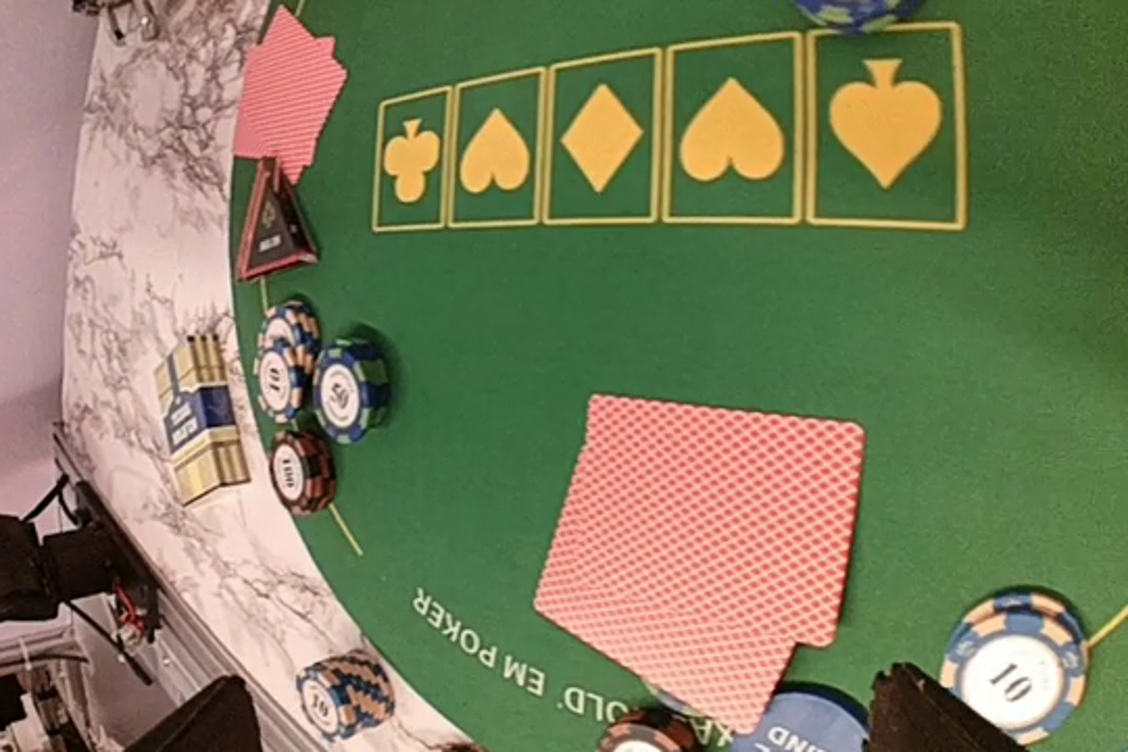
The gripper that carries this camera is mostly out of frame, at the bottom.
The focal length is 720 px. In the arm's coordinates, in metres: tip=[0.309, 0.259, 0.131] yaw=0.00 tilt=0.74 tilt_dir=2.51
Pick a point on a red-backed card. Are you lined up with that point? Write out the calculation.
Red-backed card: at (699, 553)
Spot straight below the gripper: (814, 532)
Error right in the image ≈ -0.035 m
Error up in the image ≈ -0.010 m
Image right, in the arm's axes = (cos(yaw), sin(yaw)) = (cos(0.00), sin(0.00)) = (1.000, 0.000)
Image up, in the arm's axes = (-sin(yaw), cos(yaw)) = (0.000, 1.000)
Move = error right × image right + error up × image up = -0.035 × (1.000, 0.000) + (-0.010) × (0.000, 1.000) = (-0.035, -0.010) m
Goal = tip + move = (0.309, 0.259) + (-0.035, -0.010) = (0.274, 0.249) m
Length of the move = √((-0.035)² + (-0.010)²) = 0.036 m
Lined up (within 0.02 m)? 0.036 ≥ 0.02, so no
